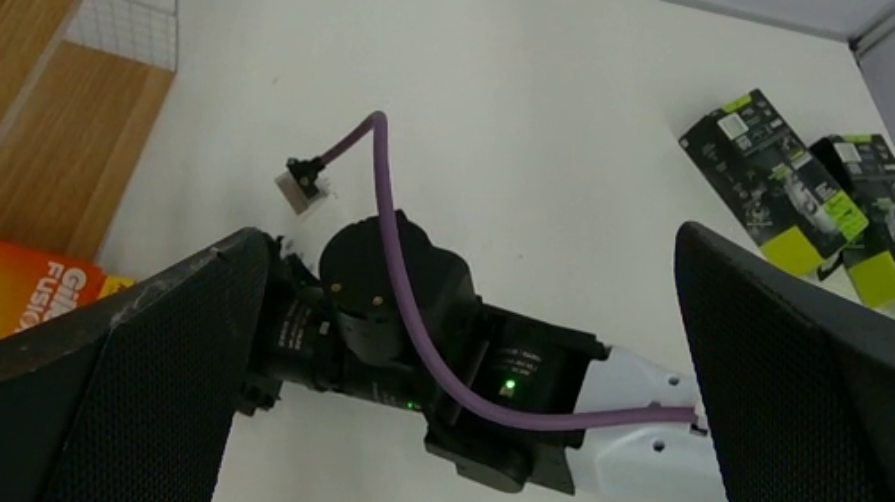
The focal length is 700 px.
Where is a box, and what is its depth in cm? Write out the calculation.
Position in the image: (779, 193)
Endpoints: (715, 111), (831, 256)
Size in the image = √((831 − 715)² + (256 − 111)²) = 186 px
Physical size ≈ 17.7 cm
Depth = focal length × physical size ÷ size in the image = 700 × 17.7 ÷ 186 = 66.6 cm
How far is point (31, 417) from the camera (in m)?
0.071
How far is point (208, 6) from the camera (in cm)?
61.9
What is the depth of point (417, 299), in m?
0.314
